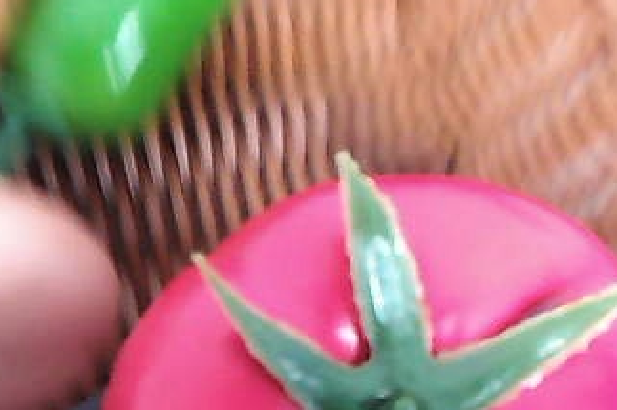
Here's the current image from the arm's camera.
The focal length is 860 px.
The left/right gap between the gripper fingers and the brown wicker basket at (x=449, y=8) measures 0.011 m to the right.
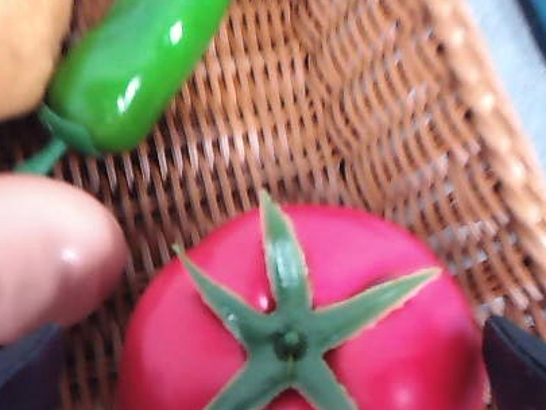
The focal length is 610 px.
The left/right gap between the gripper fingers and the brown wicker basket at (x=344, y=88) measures 0.022 m to the right.
